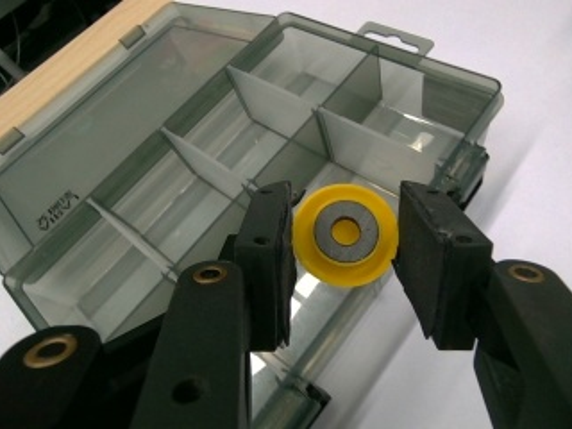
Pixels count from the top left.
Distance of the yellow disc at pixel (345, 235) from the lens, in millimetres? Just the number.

94

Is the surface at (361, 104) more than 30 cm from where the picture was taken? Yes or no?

no

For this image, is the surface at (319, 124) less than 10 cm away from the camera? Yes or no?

no

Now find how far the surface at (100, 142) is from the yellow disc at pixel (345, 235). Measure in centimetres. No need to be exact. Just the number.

23

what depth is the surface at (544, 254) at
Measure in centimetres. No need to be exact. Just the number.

16

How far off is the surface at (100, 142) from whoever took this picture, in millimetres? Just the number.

267

